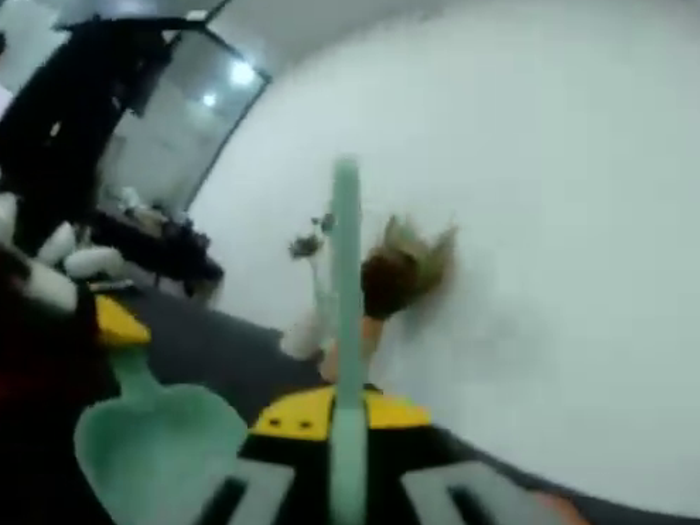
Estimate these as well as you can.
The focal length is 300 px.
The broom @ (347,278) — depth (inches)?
~3.4 in
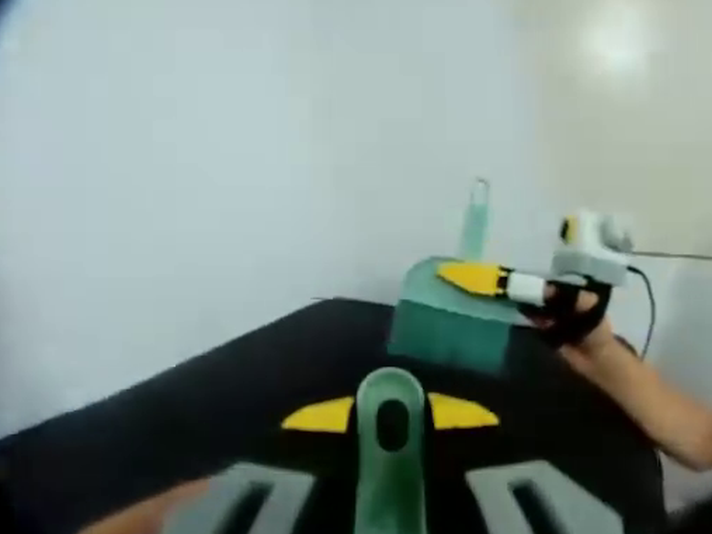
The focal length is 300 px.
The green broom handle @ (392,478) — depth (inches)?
~3.7 in
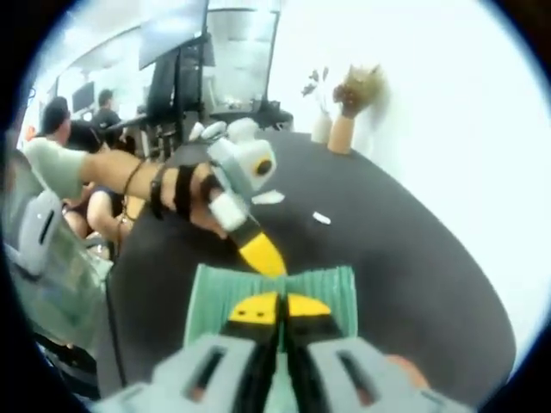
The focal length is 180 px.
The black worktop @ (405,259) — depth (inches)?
~9.3 in
